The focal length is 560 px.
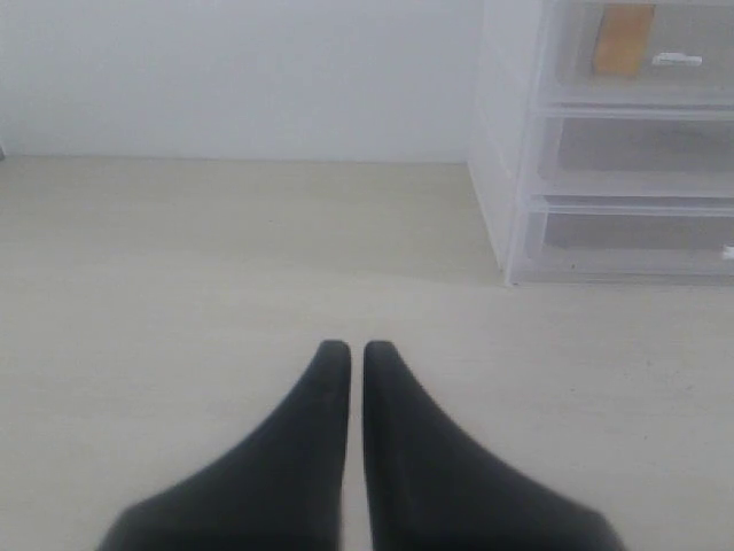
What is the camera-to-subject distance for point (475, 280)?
18.68 inches

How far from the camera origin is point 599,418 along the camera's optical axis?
34.9 centimetres

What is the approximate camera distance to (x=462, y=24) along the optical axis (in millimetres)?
589

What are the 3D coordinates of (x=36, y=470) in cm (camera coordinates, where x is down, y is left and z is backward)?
(12.2, 18.3, -31.7)

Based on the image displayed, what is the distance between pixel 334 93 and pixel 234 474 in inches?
24.02

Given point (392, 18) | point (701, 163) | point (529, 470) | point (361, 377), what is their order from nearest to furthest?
point (361, 377) < point (529, 470) < point (701, 163) < point (392, 18)

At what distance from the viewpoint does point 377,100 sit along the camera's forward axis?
25.21 inches

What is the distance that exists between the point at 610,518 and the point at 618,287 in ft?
0.72

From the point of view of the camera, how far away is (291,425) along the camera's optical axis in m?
0.08

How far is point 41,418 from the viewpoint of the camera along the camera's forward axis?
34.9 centimetres

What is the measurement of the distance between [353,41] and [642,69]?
30.9 centimetres

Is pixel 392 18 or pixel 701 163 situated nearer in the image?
pixel 701 163

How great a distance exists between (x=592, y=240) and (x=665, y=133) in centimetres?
9.4

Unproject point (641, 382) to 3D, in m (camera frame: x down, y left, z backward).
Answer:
(0.087, -0.182, -0.375)

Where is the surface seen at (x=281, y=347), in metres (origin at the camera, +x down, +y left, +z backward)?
(0.069, 0.060, -0.404)

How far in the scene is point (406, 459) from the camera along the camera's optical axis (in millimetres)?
69

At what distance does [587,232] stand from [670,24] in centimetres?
15.6

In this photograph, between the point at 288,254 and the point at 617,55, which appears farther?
the point at 288,254

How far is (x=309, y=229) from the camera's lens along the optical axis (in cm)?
55.0

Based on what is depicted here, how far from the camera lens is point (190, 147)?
686mm

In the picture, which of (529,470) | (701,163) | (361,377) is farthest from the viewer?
(701,163)

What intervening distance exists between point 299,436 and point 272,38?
599mm

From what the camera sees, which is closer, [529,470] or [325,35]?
[529,470]
